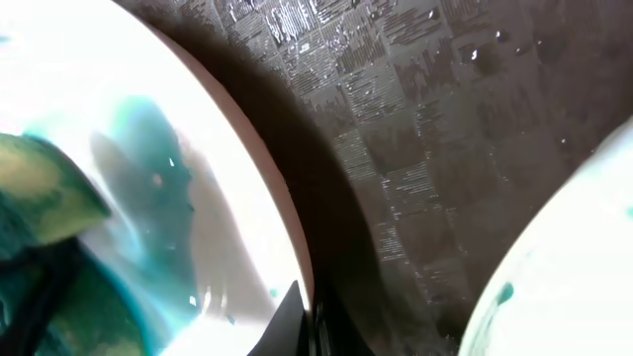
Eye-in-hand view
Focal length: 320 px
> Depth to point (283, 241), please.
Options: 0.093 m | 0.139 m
0.093 m
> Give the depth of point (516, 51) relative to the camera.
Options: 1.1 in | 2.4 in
2.4 in
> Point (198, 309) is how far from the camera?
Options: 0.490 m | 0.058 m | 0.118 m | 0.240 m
0.118 m
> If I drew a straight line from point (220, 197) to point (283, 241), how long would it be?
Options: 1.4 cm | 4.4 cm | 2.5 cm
2.5 cm
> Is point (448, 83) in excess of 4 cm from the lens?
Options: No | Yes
Yes
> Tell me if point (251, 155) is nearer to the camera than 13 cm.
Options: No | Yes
Yes
